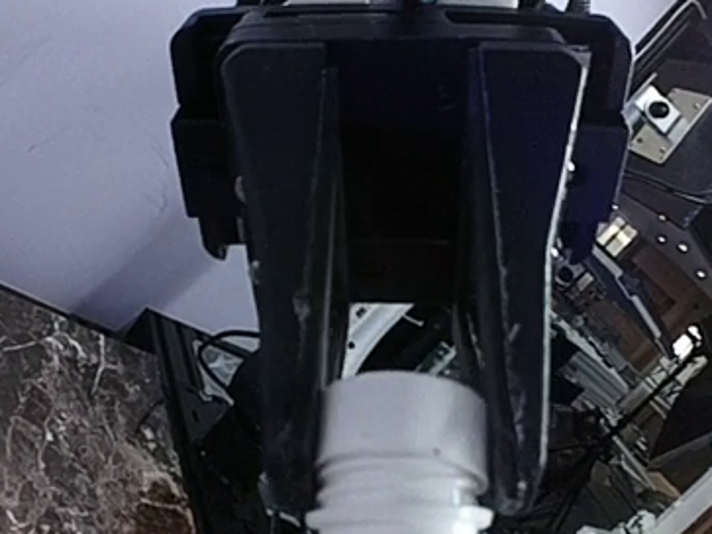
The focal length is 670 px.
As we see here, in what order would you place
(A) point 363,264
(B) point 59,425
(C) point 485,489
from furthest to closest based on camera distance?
(B) point 59,425 → (A) point 363,264 → (C) point 485,489

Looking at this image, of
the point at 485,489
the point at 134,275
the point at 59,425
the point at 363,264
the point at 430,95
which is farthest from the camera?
the point at 134,275

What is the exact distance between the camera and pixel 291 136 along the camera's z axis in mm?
110

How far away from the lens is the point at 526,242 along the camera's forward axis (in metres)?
0.10

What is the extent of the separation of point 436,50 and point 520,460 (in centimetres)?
7.8

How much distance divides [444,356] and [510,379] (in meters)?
0.44

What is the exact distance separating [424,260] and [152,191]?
56.1 centimetres

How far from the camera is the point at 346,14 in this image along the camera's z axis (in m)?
0.14

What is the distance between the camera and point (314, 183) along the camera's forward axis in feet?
0.34

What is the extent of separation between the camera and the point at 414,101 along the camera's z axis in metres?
0.13

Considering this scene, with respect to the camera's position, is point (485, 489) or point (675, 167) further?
point (675, 167)

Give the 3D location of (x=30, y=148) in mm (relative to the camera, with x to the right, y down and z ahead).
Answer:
(-308, -113, 581)

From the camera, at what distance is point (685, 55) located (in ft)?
2.53

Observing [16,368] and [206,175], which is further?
[16,368]

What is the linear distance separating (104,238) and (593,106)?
0.61 meters

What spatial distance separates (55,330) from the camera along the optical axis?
0.58 metres

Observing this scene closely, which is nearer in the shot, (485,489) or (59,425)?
(485,489)

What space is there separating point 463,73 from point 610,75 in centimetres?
3.9

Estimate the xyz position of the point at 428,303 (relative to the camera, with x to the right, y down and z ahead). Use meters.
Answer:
(0.017, 0.009, 0.160)

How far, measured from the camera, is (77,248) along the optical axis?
661 mm

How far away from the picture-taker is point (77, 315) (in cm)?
70.6

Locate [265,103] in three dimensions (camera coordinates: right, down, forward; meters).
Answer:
(-0.016, -0.028, 0.114)
